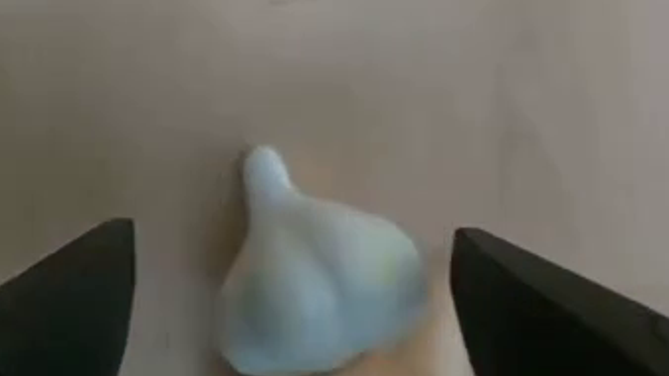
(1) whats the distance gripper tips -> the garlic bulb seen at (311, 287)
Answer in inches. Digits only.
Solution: 0.4
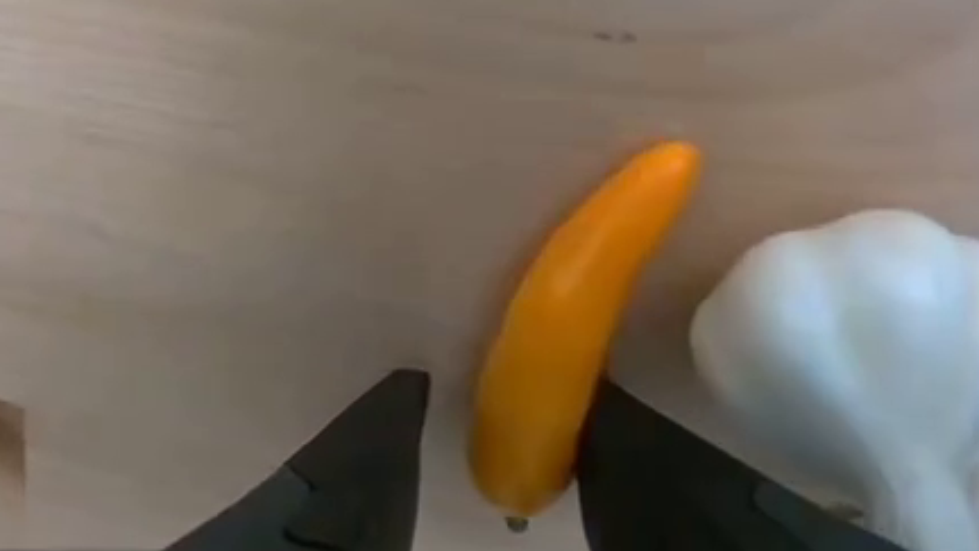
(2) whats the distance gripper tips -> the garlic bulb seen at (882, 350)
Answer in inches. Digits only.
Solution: 2.0
